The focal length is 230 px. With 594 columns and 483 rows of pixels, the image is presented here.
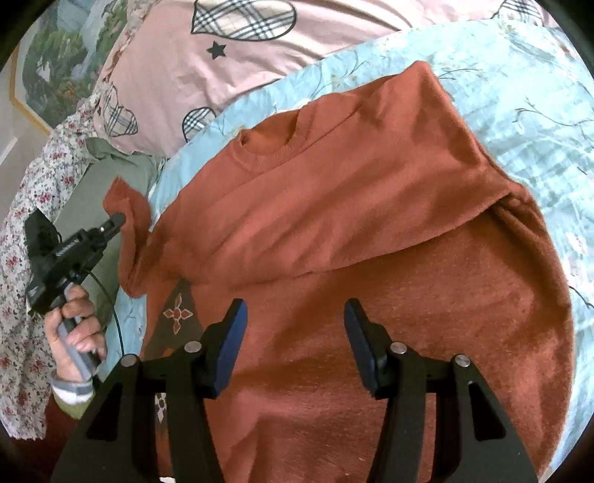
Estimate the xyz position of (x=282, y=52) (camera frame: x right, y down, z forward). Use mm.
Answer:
(-22, -357, 314)

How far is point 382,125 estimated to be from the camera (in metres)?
0.194

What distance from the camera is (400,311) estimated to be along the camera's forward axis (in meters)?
0.124

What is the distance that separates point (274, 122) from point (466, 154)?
24.3 cm

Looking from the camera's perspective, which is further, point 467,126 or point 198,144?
point 198,144

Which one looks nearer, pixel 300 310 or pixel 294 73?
pixel 300 310

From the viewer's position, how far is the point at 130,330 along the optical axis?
13.46 inches

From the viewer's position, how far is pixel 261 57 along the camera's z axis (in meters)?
0.325

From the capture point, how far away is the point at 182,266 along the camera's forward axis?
0.293 meters

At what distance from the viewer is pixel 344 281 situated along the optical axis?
16.5 cm

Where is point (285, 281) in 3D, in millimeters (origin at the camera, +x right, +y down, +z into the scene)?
(-8, 33, 200)

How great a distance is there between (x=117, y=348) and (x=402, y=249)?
0.557m

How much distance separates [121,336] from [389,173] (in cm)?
55.0

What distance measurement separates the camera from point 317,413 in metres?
0.122

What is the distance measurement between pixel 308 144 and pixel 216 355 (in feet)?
0.803

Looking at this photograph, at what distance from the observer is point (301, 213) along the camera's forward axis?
22.2 centimetres

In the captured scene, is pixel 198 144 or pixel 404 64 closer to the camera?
pixel 404 64

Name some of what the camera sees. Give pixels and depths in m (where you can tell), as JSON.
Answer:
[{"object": "plain rust-orange sweater", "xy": [371, 230], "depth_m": 0.164}, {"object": "pink pillow", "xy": [260, 56], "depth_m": 0.322}, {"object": "pale blue sheet", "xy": [527, 112]}]
